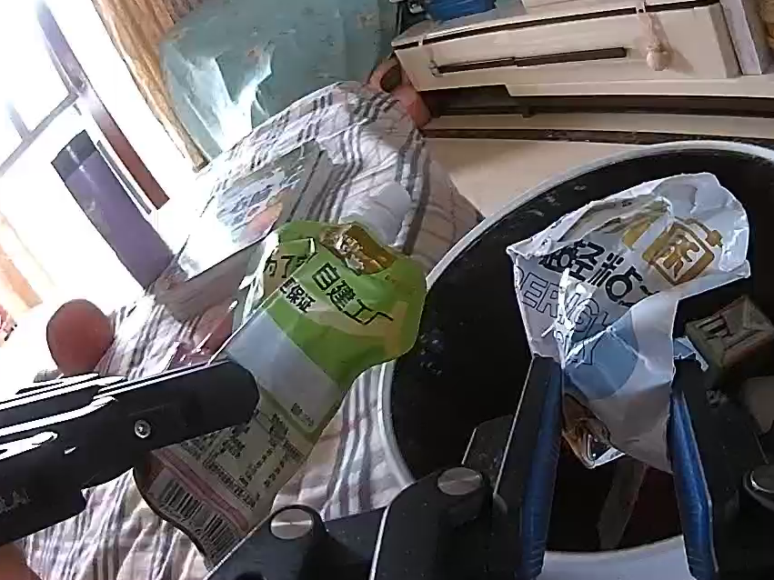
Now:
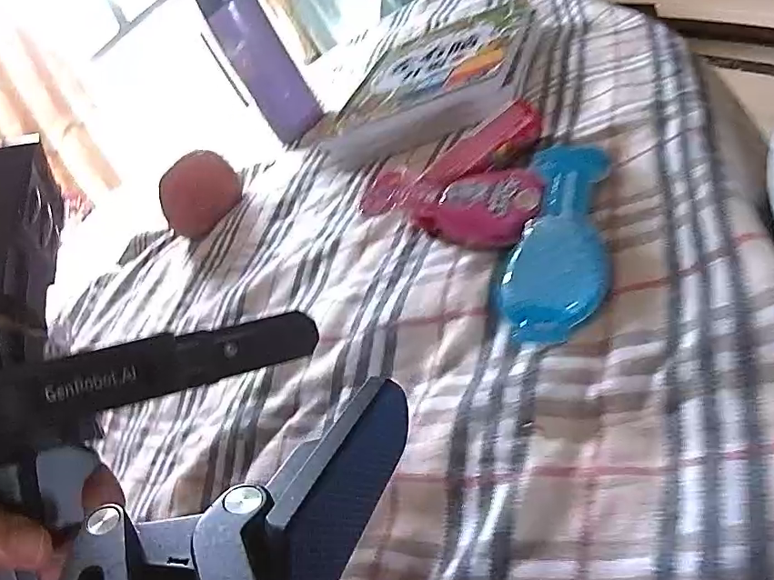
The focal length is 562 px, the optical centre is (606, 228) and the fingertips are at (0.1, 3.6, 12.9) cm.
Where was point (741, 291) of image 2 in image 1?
[368, 448]
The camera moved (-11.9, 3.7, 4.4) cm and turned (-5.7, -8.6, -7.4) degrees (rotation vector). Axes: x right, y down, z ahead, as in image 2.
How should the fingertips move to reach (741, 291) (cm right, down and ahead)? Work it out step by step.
In image 1: (368, 448)
Lens distortion: too large to triangulate
Depth ≈ 17.9 cm
Right of the camera = (x - centre x) · depth / focal length = (741 - 606) · 17.9 / 562 = 4.3 cm
Down from the camera = (y - centre y) · depth / focal length = (291 - 228) · 17.9 / 562 = 2.0 cm
From the fingertips = (right, down, depth) - fingertips = (4.3, 2.0, 17.9) - (0.1, 3.6, 12.9) = (4.2, -1.6, 5.0) cm
Between the fingers? no
